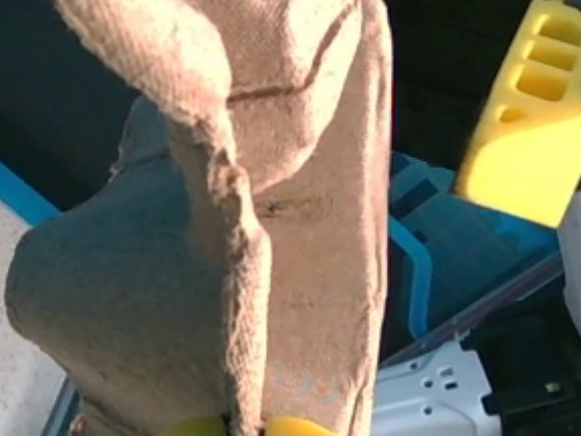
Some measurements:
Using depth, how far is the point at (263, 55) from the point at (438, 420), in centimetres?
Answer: 45 cm
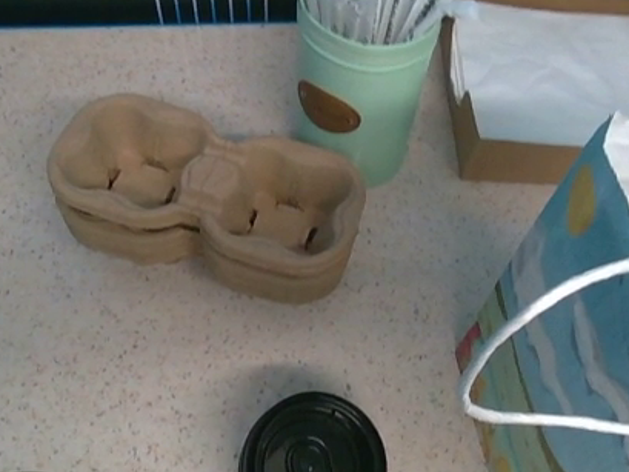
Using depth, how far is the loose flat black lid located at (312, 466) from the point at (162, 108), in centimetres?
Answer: 28 cm
